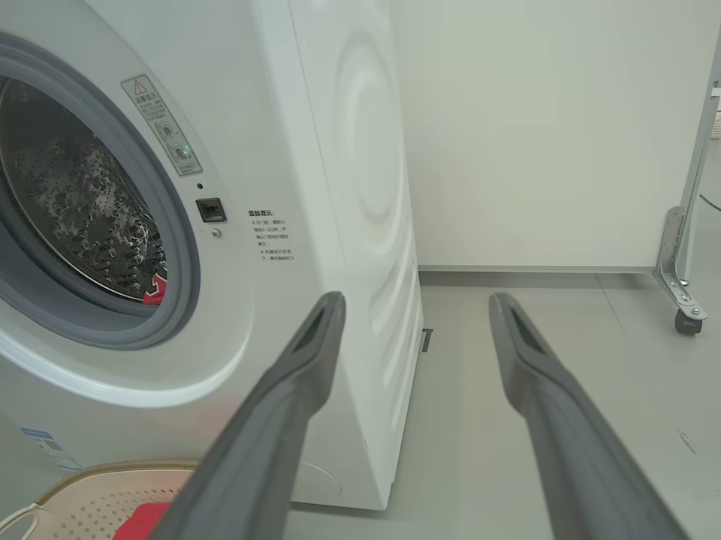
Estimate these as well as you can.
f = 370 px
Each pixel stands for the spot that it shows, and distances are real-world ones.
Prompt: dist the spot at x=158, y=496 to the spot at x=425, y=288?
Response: Around 751 mm, point to point.

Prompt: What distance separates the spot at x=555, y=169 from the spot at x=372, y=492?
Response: ~732 mm

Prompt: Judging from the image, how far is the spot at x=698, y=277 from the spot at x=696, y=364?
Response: My estimate is 365 mm.

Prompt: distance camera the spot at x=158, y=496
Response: The depth is 505 mm.

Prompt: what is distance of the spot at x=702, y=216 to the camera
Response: It's roughly 1138 mm from the lens.

